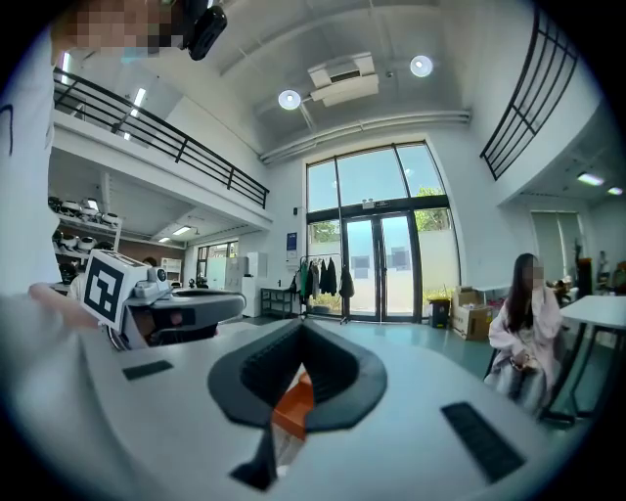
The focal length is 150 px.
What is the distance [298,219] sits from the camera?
3730 millimetres

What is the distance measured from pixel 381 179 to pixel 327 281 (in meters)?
2.805

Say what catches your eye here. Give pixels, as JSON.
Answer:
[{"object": "box", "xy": [293, 411]}]

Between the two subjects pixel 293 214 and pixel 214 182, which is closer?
pixel 214 182

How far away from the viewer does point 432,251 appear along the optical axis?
101.89 inches

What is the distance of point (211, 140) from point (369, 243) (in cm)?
439.1

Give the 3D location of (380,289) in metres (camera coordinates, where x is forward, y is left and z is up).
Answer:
(3.014, -1.612, -0.849)

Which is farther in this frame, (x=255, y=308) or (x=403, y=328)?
(x=255, y=308)

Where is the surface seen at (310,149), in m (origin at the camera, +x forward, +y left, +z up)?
(3.824, -0.104, 2.974)

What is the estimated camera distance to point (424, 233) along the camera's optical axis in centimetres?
271.0

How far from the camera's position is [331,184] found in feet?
12.318

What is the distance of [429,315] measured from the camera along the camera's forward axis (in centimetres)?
236.2

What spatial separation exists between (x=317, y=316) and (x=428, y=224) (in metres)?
3.336

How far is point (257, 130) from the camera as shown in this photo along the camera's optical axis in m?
3.666

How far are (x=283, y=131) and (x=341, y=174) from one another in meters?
2.474

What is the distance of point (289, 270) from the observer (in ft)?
11.966

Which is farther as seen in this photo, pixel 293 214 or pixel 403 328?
pixel 293 214

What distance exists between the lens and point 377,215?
319.8 cm
